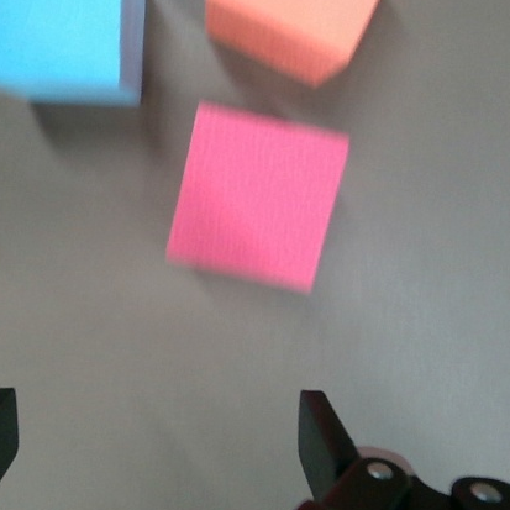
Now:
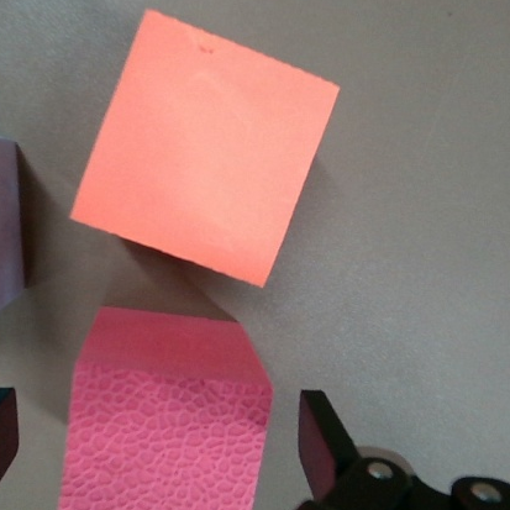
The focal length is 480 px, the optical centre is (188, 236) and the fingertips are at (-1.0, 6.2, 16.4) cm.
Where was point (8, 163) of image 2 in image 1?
out of view
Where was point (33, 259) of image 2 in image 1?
[149, 80]
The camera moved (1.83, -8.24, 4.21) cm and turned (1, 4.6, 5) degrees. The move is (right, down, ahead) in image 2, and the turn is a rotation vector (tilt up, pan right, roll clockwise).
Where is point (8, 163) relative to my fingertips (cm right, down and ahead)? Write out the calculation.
In image 1: out of view, so can't triangulate
Depth by eye ≈ 17.9 cm
Right of the camera = (x − centre x) × depth / focal length = (8 − 188) × 17.9 / 480 = -6.7 cm
Down from the camera = (y − centre y) × depth / focal length = (163 − 236) × 17.9 / 480 = -2.7 cm
Offset = (right, down, depth) − fingertips = (-6.7, -2.7, 17.9) − (-1.0, 6.2, 16.4) = (-5.7, -8.9, 1.5) cm
Would closing now pinch that exact spot? no
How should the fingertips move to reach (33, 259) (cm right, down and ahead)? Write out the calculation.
In image 1: (149, 80)
Lens distortion: small
Corrected for the turn = (149, 80) rotated by (-1, -4.6, -5) degrees = (97, 93)
Disparity in y = 93 − 259 = -166 px
Pixels from centre = 93 − 236 = -143 px
Depth = (focal length × move down − pixels from centre × move ahead) / disparity = (480 × (-8.24) − (-143) × 4.21) / (-166) = (-3955.2 − (-602.03)) / (-166) = -3353.17 / (-166) = 20.2 cm
Right of the camera = (x − centre x) × depth / focal length = (33 − 188) × 20.2 / 480 = -6.5 cm
Down from the camera = (y − centre y) × depth / focal length = (259 − 236) × 20.2 / 480 = 1.0 cm
Offset = (right, down, depth) − fingertips = (-6.5, 1.0, 20.2) − (-1.0, 6.2, 16.4) = (-5.5, -5.2, 3.8) cm
Would closing now pinch that exact spot? no
